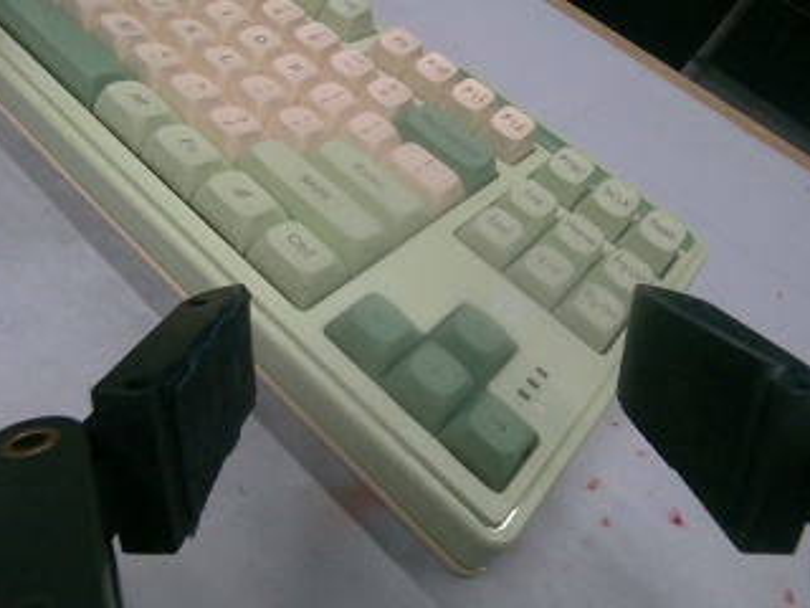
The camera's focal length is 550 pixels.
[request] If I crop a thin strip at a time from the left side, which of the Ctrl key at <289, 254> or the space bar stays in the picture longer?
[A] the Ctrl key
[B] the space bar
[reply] A
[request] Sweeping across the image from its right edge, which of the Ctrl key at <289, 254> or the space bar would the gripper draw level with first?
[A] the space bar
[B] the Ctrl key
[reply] B
